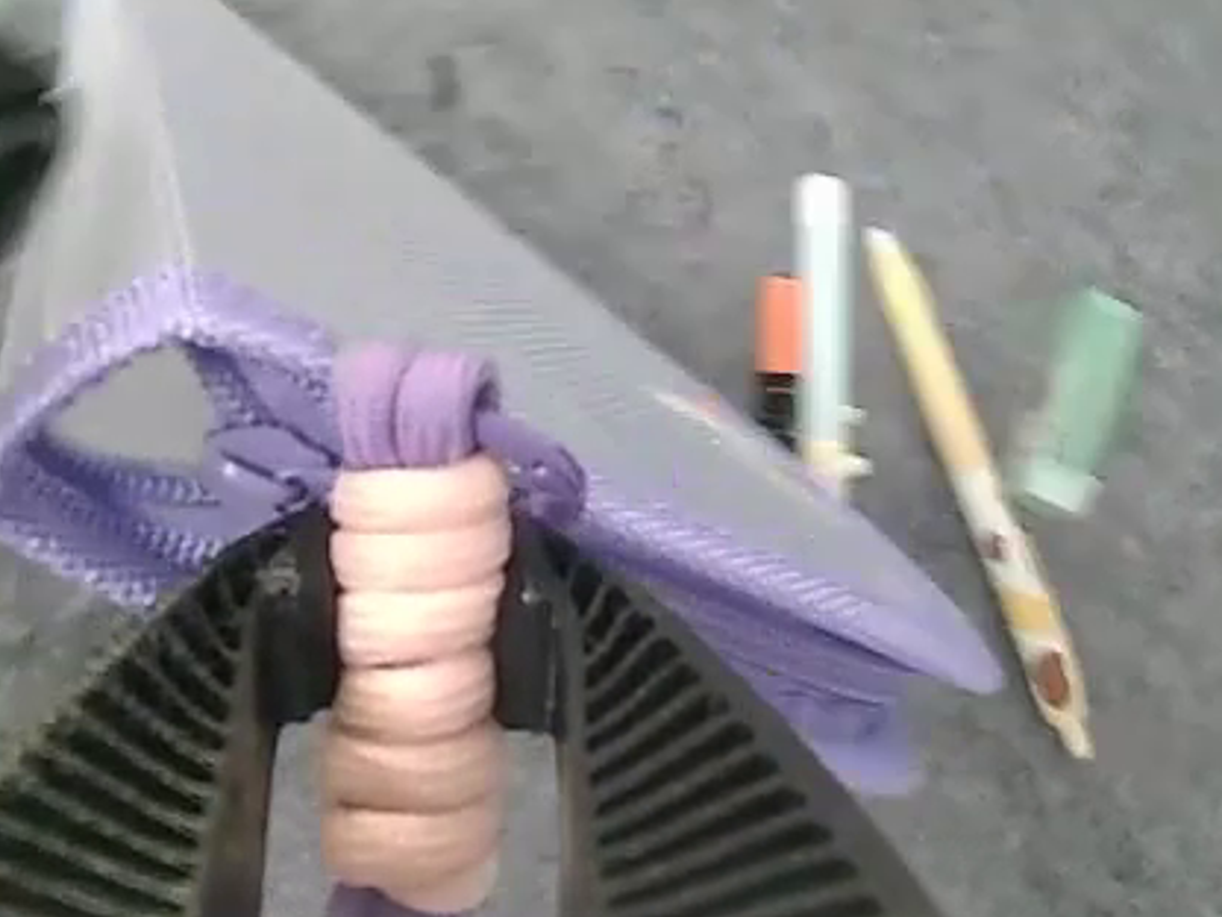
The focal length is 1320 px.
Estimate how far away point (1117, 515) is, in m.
0.358
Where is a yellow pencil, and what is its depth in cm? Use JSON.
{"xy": [1003, 545], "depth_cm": 34.2}
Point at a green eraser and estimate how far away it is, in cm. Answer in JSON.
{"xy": [1067, 433], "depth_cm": 34.5}
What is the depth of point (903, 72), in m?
0.365
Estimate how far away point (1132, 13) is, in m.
0.383
